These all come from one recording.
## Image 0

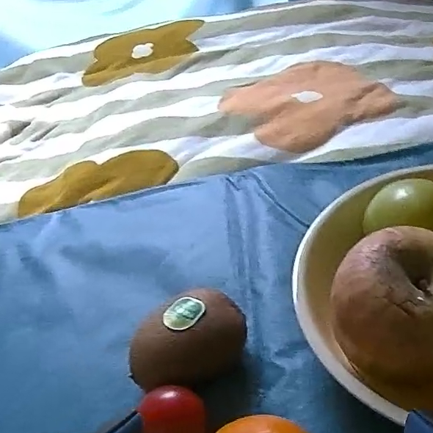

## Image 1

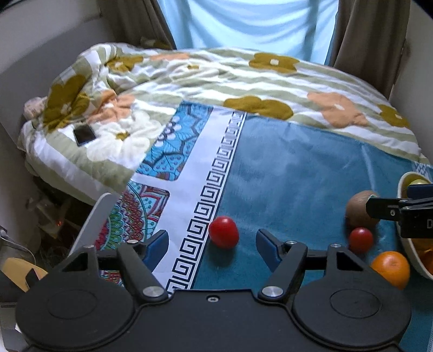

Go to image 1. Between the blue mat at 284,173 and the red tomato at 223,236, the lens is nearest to the red tomato.
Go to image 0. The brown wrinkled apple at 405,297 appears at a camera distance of 23 cm.
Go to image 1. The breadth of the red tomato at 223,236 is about 3 cm.
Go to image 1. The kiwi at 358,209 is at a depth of 20 cm.
